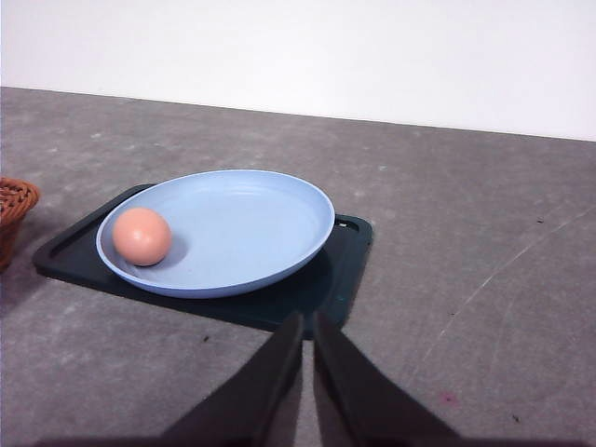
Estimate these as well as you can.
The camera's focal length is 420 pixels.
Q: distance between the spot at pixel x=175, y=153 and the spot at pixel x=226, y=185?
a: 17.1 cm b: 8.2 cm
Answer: a
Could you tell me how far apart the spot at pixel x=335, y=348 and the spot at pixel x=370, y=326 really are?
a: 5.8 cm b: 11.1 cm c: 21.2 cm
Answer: c
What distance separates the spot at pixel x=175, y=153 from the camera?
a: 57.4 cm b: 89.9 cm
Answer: a
